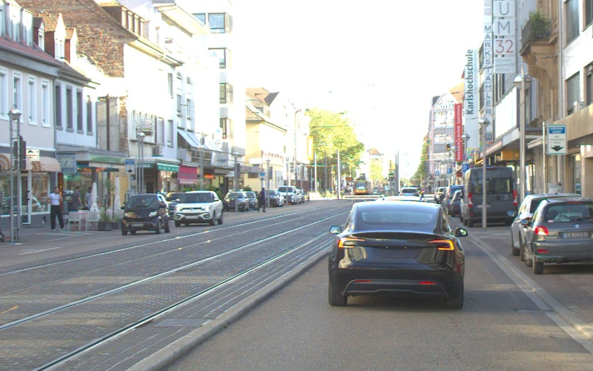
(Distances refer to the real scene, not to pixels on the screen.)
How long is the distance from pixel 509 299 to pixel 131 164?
181ft

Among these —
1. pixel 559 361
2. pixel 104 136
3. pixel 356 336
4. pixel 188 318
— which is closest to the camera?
pixel 559 361

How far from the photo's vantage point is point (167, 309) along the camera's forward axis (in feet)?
62.6

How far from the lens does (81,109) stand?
7322cm

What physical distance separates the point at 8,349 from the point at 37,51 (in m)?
51.0

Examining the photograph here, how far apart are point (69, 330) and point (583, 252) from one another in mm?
13313

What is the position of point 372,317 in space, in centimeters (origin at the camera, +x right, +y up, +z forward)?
(98, -168, 1887)

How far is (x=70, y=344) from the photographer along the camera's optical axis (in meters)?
14.7

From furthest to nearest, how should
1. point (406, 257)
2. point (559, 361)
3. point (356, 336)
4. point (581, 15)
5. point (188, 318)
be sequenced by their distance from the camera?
1. point (581, 15)
2. point (406, 257)
3. point (188, 318)
4. point (356, 336)
5. point (559, 361)

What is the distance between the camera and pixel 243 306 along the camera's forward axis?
19.5 m

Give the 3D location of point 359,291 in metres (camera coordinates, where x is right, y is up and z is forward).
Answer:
(0.82, -1.36, 18.94)

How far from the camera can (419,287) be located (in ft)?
61.3

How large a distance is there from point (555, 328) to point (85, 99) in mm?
57612

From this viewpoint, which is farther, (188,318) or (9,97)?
(9,97)

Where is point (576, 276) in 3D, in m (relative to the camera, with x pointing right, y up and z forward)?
(5.21, -1.69, 27.36)

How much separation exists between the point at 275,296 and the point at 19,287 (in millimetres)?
4799

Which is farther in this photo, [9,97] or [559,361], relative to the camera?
[9,97]

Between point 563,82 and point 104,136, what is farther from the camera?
point 104,136

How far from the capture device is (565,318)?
63.4ft

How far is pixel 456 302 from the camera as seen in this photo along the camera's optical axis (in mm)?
18790

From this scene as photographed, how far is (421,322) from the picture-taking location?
1829cm

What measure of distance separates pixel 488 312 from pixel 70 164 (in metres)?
50.0

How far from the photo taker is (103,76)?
78.6m
